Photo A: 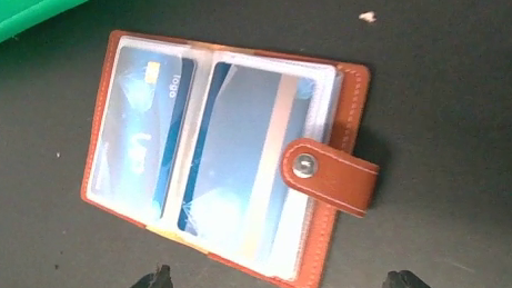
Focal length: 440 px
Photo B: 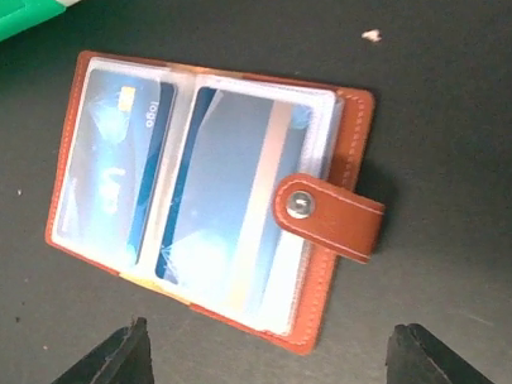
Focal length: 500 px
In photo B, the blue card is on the left.
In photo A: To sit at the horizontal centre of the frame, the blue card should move right.
